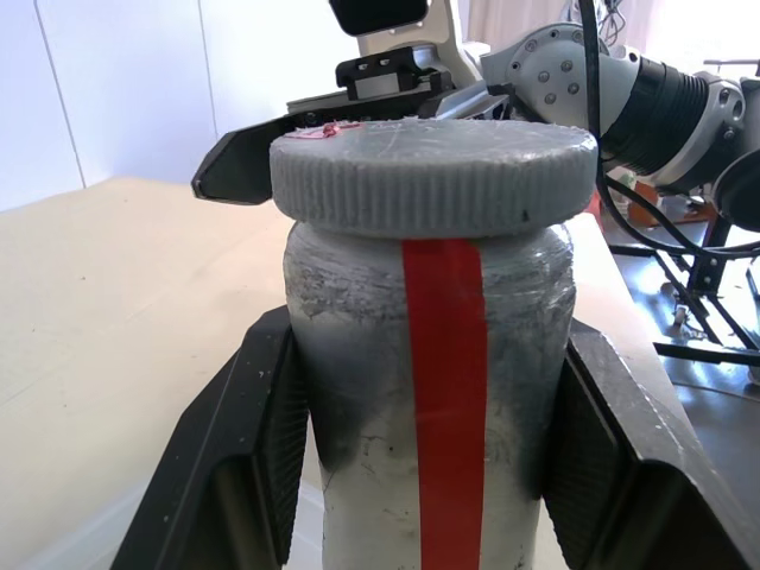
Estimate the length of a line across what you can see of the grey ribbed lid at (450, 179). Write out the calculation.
True span ≈ 4.5 cm
Edge pixels: (271, 179), (594, 179)
Apparent span = 594 − 271 = 323 px
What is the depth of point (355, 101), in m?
0.188
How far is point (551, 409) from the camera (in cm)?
7.2
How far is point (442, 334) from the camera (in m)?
0.061
